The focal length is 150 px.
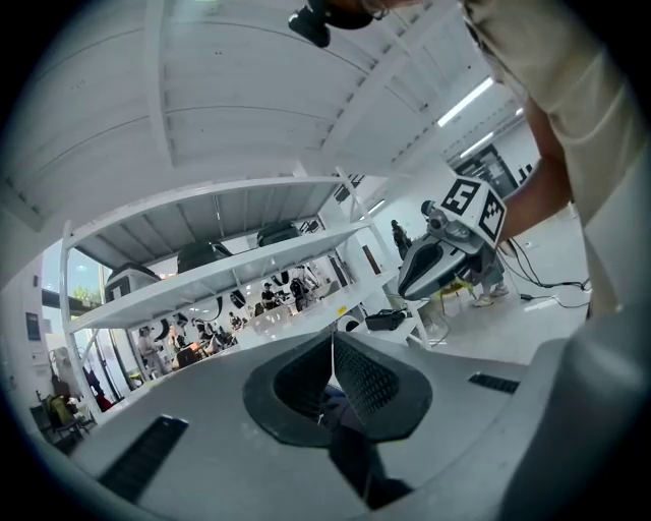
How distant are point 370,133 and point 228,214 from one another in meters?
2.550

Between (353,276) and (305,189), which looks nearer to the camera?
(305,189)

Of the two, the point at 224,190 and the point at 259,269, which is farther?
the point at 259,269

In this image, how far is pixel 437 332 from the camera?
151.0 cm

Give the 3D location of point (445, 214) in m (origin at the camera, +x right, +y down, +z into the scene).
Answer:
(0.175, -0.066, 0.195)

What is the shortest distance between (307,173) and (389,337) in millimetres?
1905

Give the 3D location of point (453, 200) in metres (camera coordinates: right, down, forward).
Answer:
(0.183, -0.084, 0.183)

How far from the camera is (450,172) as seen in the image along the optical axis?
3353mm

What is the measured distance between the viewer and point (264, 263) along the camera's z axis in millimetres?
936

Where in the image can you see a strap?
(350,459)

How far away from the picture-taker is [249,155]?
146.1cm

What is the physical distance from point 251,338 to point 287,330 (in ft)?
0.614

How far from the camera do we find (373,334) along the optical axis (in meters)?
1.154

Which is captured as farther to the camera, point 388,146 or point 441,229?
point 388,146

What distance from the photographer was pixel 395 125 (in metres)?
2.076

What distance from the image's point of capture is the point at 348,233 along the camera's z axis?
3.874 ft

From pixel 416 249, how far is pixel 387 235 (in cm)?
544.8

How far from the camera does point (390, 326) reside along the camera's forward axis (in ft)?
3.521
